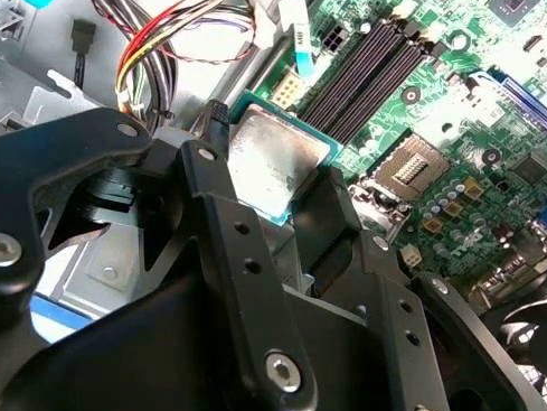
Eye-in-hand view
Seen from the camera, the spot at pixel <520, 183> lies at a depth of 316mm.
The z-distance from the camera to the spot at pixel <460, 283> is 365mm.
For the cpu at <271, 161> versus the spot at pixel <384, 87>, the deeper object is the spot at pixel <384, 87>.
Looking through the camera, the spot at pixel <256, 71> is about 281mm away.
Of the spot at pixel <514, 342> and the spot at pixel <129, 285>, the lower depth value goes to the spot at pixel <129, 285>.
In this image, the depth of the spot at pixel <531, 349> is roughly 279mm.
